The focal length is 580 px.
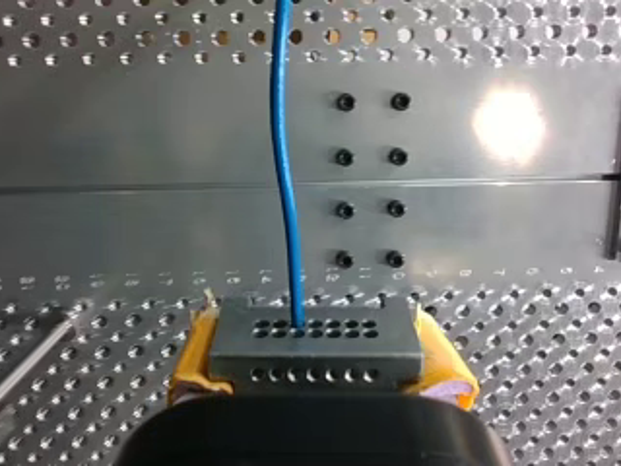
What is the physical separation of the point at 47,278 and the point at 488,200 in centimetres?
26.2

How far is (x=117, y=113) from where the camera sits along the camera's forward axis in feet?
1.065

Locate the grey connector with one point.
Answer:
[315,344]

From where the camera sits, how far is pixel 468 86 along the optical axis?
0.328 m

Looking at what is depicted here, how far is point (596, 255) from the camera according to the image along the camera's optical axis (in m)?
0.352

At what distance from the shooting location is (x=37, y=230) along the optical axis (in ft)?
1.106

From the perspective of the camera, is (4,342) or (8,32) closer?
(8,32)

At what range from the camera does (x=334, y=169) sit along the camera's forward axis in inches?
13.20

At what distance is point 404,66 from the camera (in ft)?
1.064

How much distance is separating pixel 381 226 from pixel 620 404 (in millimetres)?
197

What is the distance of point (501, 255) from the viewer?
350mm

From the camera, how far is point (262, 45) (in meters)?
0.319

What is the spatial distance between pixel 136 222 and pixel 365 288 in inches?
5.53

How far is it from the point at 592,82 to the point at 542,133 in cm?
3.7

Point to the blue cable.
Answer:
[288, 175]

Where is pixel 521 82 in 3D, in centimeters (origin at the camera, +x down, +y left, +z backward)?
(-8.3, -11.7, -32.8)

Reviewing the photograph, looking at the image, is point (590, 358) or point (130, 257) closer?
point (130, 257)

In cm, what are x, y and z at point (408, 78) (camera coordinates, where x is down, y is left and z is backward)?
(-8.5, -5.4, -32.6)
